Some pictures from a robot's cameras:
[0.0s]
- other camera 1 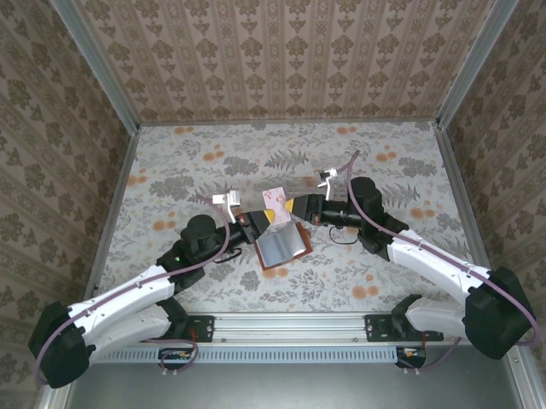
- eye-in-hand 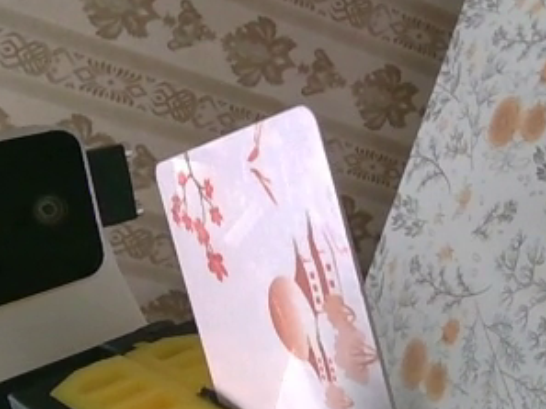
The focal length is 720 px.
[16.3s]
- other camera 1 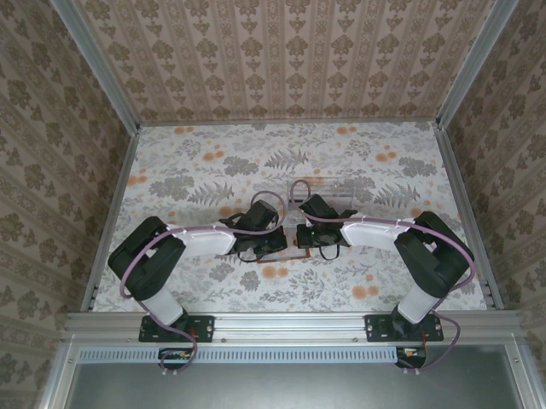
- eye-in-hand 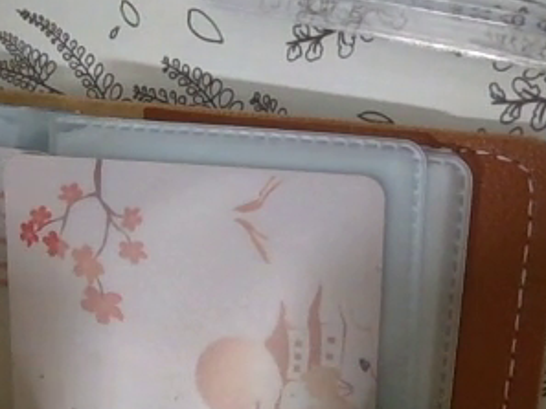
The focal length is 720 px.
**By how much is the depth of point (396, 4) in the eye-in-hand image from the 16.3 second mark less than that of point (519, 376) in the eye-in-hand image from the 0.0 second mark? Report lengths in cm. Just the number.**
34.3

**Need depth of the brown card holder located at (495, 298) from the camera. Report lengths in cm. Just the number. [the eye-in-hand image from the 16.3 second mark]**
8.7

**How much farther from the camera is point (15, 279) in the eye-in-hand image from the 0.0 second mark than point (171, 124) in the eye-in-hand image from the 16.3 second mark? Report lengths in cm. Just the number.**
9.4

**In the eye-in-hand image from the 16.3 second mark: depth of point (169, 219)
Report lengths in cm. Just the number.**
9.7

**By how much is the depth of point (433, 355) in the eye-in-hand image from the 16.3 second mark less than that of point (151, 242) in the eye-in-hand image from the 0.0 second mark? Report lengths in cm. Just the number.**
62.1

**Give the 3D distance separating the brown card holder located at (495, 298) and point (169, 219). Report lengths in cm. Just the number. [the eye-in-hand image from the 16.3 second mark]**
4.3

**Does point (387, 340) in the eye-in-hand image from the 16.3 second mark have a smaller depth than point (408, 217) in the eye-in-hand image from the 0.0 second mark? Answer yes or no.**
Yes

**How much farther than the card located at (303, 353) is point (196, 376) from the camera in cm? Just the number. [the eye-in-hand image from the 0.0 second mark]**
4.6

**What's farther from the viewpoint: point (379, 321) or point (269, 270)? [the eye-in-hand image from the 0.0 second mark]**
point (379, 321)

